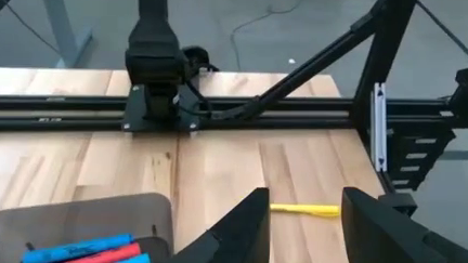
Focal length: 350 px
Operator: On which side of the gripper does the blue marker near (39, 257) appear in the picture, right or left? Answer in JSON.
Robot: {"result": "left"}
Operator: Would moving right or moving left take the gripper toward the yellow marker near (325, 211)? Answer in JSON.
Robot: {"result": "right"}
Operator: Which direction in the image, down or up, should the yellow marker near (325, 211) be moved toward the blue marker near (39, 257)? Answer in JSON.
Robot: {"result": "down"}
